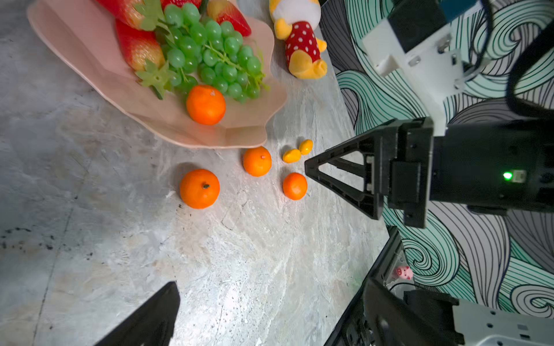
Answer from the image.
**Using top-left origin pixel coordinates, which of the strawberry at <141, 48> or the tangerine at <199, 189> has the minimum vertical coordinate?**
the strawberry

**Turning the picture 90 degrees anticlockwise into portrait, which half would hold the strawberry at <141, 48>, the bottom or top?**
bottom

